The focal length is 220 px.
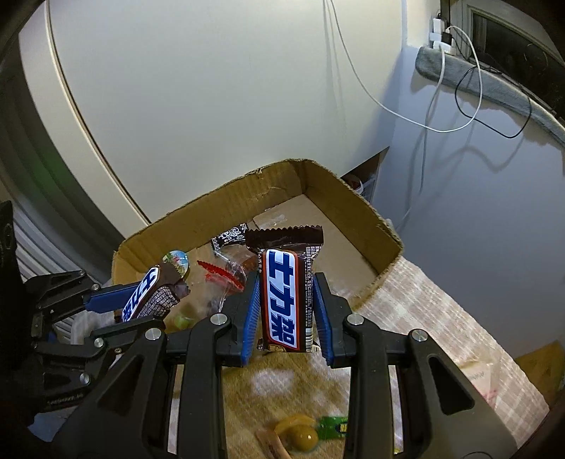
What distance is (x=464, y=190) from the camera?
424mm

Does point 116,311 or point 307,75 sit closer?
point 116,311

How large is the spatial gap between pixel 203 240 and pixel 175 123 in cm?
14.8

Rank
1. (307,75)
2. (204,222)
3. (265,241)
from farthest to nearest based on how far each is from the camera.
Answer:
1. (307,75)
2. (204,222)
3. (265,241)

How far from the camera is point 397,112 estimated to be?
484mm

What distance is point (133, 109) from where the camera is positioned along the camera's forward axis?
16.8cm

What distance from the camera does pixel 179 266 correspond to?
0.716ft

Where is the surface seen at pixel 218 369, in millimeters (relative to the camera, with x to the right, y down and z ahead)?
(-21, 47, 56)

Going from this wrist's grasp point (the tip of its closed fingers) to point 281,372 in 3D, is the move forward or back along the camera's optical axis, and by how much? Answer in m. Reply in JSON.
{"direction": "forward", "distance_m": 0.034}

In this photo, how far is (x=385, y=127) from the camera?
1.634 ft

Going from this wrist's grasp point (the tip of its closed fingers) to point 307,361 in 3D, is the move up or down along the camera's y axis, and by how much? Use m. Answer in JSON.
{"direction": "down", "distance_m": 0.089}

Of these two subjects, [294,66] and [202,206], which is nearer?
[202,206]

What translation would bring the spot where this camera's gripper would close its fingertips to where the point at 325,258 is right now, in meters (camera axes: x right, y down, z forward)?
(0.043, 0.001, 0.098)

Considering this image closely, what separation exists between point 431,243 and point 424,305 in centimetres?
55.3

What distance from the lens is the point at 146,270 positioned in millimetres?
233

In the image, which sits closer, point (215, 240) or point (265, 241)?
point (265, 241)

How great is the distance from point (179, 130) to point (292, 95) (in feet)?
0.569

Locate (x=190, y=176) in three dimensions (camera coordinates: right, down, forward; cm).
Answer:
(-12.6, -6.2, 27.0)

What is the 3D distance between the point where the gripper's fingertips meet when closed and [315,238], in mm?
34

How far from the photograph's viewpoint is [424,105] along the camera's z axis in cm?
39.9

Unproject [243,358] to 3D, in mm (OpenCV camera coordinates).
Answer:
(-14, 47, 64)

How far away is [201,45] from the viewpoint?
6.59 inches

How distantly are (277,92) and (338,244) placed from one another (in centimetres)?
22.3

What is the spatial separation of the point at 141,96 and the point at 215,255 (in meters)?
0.203

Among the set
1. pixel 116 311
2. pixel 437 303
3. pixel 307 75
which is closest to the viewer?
pixel 116 311

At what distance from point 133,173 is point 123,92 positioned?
0.330 feet

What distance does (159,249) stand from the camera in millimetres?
230
